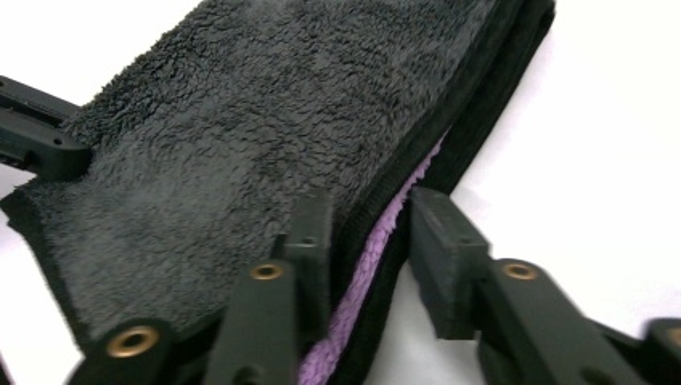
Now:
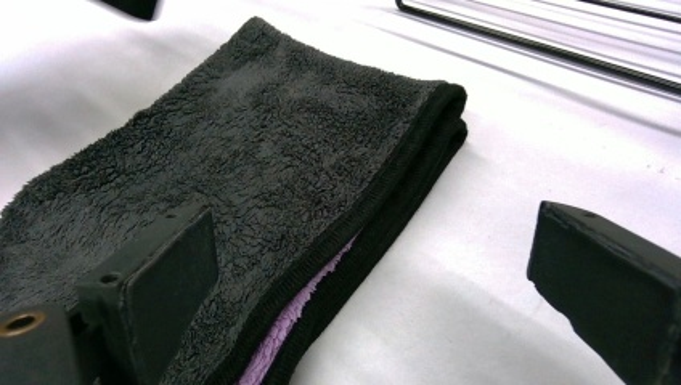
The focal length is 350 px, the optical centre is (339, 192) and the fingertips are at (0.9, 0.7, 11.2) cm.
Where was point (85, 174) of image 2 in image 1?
[123, 108]
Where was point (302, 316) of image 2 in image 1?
[397, 227]
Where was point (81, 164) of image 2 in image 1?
[114, 98]
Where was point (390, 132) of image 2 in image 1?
[469, 16]
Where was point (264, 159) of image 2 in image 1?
[321, 71]
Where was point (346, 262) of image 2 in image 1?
[436, 166]
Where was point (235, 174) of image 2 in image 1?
[291, 91]
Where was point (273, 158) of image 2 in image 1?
[332, 68]
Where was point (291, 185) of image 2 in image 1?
[358, 92]
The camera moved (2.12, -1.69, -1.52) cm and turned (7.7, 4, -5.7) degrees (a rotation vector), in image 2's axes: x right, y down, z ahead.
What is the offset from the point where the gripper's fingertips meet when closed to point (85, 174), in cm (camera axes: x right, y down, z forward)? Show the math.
Same point in image 1: (123, 108)
Lens distortion: small
Without the rotation = (123, 108) rotated by (-7.7, -4, 5.7) degrees = (102, 131)
Disparity in y = 131 − 174 = -43 px
Pixels from centre = 131 − 192 = -61 px
Depth = (focal length × move down − pixels from centre × move ahead) ÷ disparity = (350 × (-1.69) − (-61) × (-1.52)) ÷ (-43) = (-591.5 − 92.72) ÷ (-43) = -684.22 ÷ (-43) = 15.9 cm
Right of the camera ≈ -11.7 cm
Down from the camera ≈ -0.8 cm
Offset = (right, down, depth) − fingertips = (-11.7, -0.8, 15.9) − (0.9, 0.7, 11.2) = (-12.6, -1.5, 4.7) cm
Would the fingertips close on that exact spot? no
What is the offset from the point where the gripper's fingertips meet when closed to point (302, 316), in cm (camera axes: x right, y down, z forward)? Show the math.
Same point in image 1: (397, 227)
Lens distortion: small
Without the rotation = (397, 227) rotated by (-7.7, -4, 5.7) degrees = (367, 279)
Disparity in x = 367 − 302 = 65 px
Pixels from centre = 367 − 339 = 28 px
Depth = (focal length × move right − pixels from centre × move ahead) ÷ disparity = (350 × 2.12 − 28 × (-1.52)) ÷ 65 = (742 − (-42.56)) ÷ 65 = 784.56 ÷ 65 = 12.1 cm
Right of the camera = (x − centre x) × depth ÷ focal length = (302 − 339) × 12.1 ÷ 350 = -1.3 cm
Down from the camera = (y − centre y) × depth ÷ focal length = (316 − 192) × 12.1 ÷ 350 = 4.3 cm
Offset = (right, down, depth) − fingertips = (-1.3, 4.3, 12.1) − (0.9, 0.7, 11.2) = (-2.2, 3.6, 0.9) cm
Would the fingertips close on that exact spot? no
